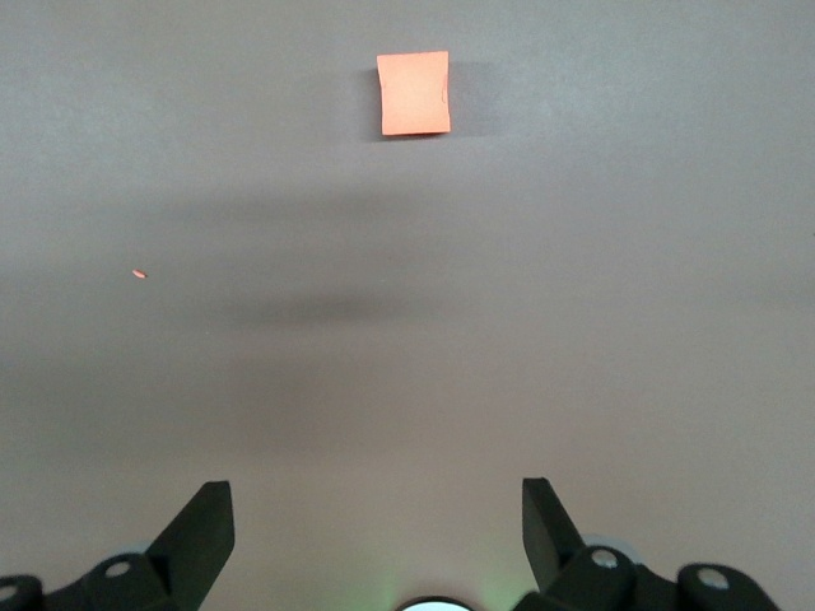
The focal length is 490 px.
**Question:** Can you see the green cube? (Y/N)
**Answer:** N

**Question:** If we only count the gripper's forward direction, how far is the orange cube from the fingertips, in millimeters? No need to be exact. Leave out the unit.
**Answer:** 273

